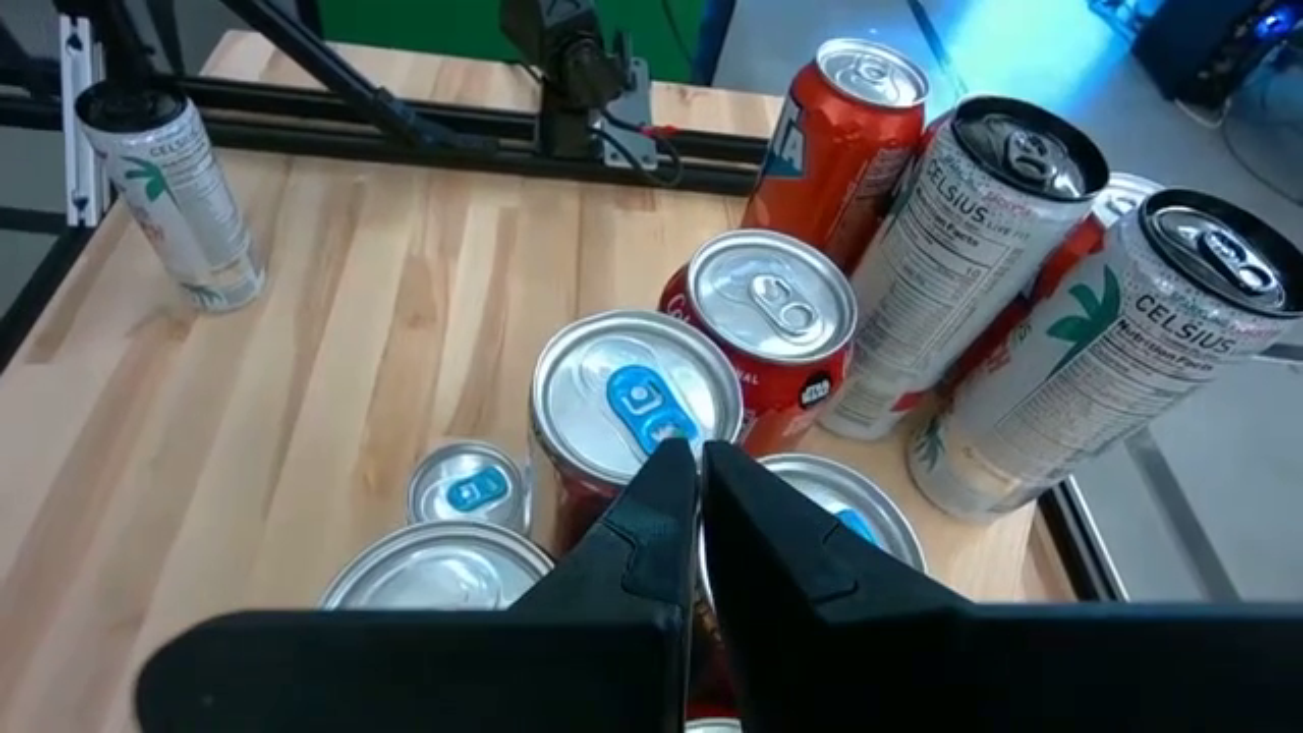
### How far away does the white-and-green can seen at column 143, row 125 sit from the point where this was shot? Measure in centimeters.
Approximately 36.8cm.

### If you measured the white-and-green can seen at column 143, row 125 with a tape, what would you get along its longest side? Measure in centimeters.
Around 15.6cm long.

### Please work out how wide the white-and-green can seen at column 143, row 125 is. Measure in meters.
Around 0.058m, I'd say.

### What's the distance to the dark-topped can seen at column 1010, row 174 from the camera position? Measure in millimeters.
Somewhere near 211mm.

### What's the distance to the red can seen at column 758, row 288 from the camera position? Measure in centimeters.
20.7cm.

